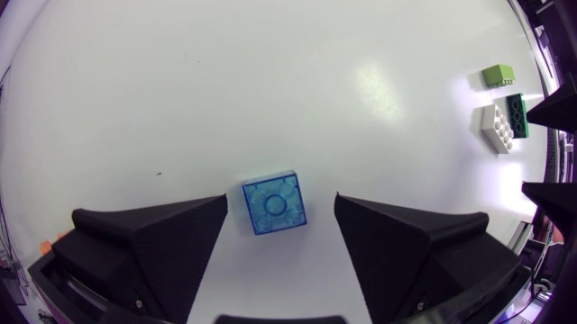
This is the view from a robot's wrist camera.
| the point at (126,67) depth from viewpoint (inches) | 5.0 |
| estimated depth of the small translucent blue brick located at (274,205) (inches) | 4.4 |
| measured depth of the point at (318,204) (inches) | 5.1 |
| viewer distance to the point at (111,201) (inches) | 4.9 |
| the white table located at (271,81) distance from viewpoint (inches) | 5.1 |
